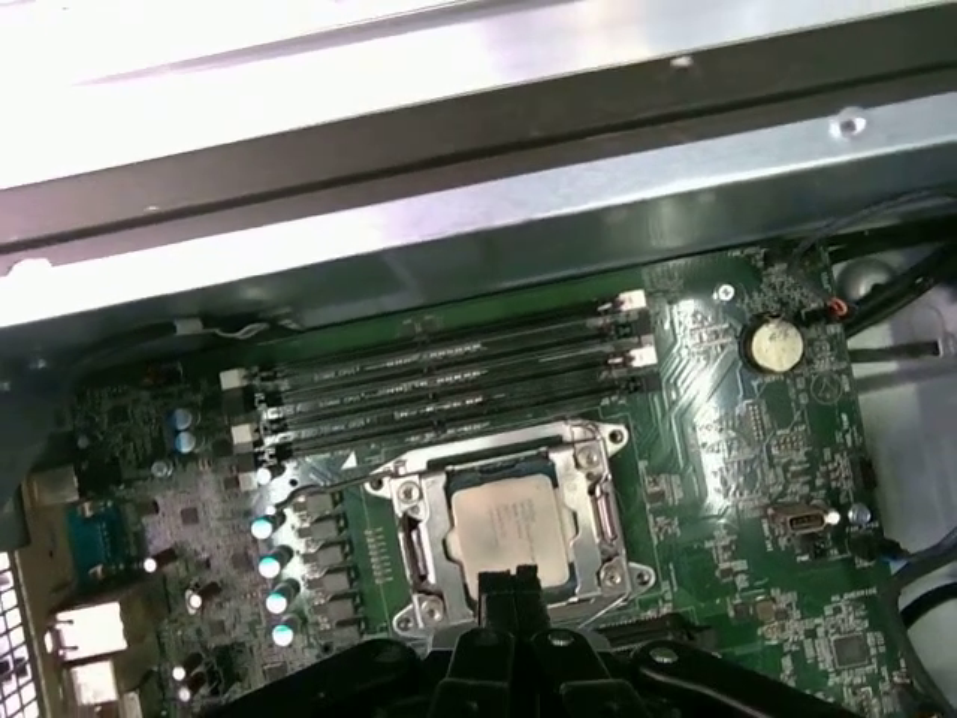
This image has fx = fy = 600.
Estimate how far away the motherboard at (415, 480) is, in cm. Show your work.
Real size ~ 29.4 cm
Edge pixels: (77, 480), (874, 480)
Size in pixels = 874 - 77 = 797 px
Depth = focal length * real size / size in pixels = 600 * 29.4 / 797 = 22.1 cm
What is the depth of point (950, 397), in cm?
24.3
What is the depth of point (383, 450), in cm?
22.9
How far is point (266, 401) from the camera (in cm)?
22.5
